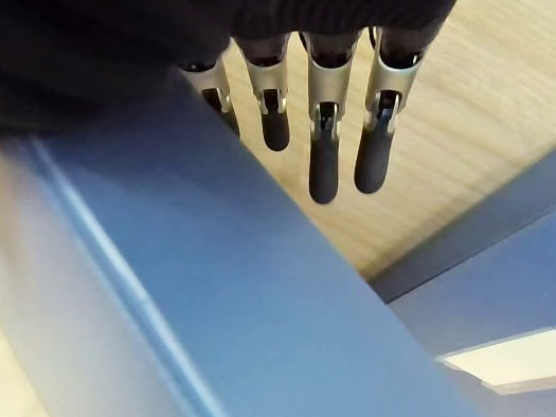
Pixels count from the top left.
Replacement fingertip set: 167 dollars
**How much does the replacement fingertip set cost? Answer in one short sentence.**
It costs 167 dollars.

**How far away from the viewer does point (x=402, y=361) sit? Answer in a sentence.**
The depth of point (x=402, y=361) is 82 millimetres.

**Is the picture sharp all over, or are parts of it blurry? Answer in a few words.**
Parts of it are blurry

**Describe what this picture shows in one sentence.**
A robotic hand with dark-tipped metallic fingers hangs over a pale wood-grain surface, next to a large blue object with straight edges.

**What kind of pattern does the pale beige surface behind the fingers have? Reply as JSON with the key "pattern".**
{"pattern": "wood grain"}

